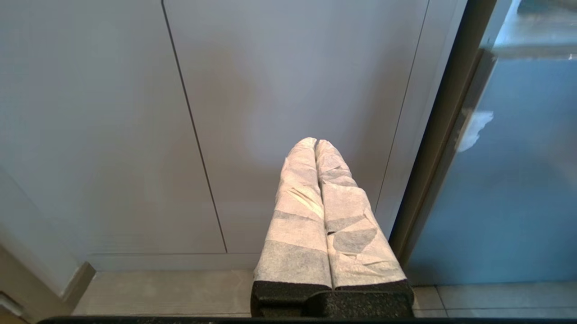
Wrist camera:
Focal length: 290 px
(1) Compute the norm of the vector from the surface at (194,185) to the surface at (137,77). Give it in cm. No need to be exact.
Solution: Roughly 30 centimeters.
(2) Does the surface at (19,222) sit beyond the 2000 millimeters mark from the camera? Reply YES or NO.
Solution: NO
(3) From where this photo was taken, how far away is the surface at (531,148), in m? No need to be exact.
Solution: 0.59 meters or so.
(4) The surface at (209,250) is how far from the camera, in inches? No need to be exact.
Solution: Roughly 37 inches.
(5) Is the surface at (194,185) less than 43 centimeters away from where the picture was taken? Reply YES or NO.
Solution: NO
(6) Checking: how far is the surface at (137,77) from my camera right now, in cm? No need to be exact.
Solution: The surface at (137,77) sits about 56 centimeters away.
